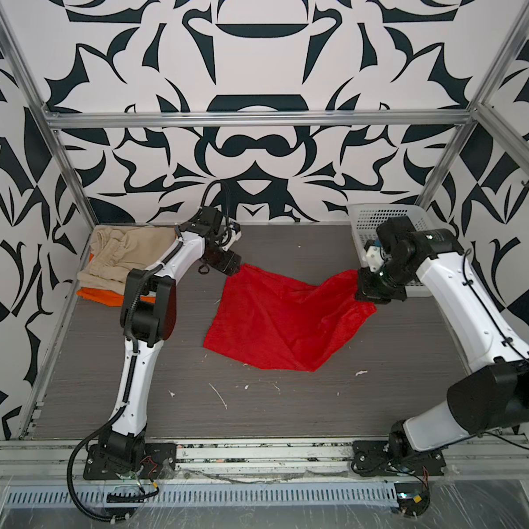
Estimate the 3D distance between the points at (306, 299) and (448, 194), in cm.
60.8
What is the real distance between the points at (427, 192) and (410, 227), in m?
0.638
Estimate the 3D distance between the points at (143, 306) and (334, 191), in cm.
83.5
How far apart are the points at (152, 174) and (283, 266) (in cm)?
53.8
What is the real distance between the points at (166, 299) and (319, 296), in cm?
46.2
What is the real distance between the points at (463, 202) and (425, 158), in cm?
18.6
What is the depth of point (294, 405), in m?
0.845
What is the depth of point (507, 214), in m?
0.844
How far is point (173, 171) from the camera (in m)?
1.120
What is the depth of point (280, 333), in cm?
94.8
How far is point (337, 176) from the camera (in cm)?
114.2
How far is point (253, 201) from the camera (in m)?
1.213
